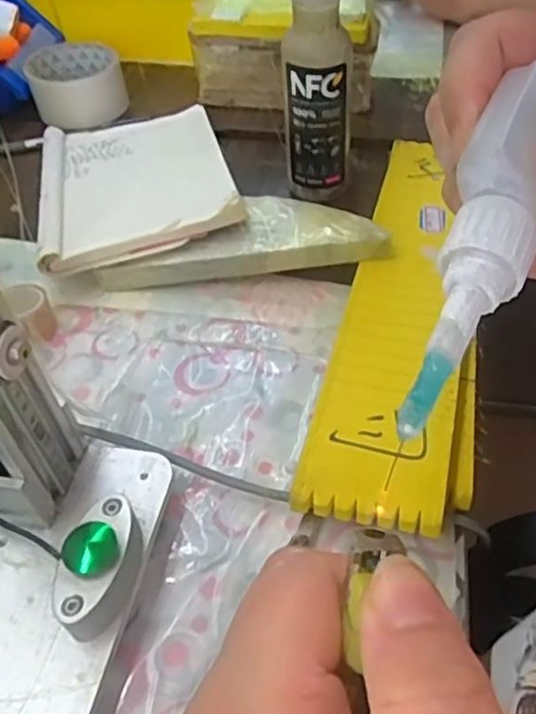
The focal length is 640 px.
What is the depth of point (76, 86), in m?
0.589
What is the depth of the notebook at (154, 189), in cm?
51.5
